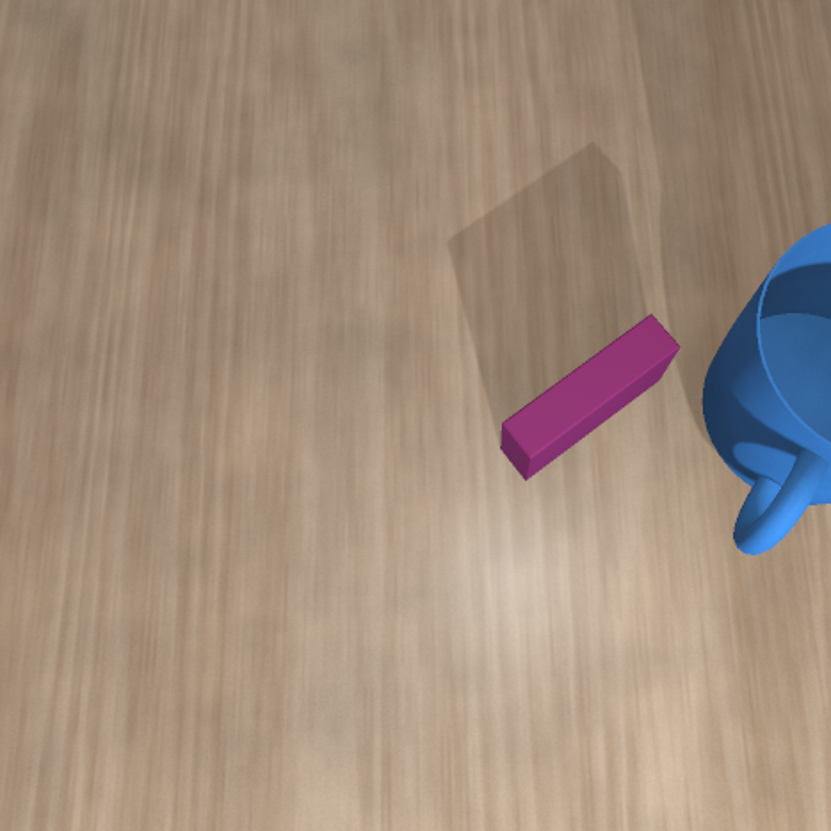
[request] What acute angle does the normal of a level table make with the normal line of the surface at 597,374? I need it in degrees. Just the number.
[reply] 0
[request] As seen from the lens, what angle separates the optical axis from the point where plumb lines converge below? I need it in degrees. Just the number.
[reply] 17
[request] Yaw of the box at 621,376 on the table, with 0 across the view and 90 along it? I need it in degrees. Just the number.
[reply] 36
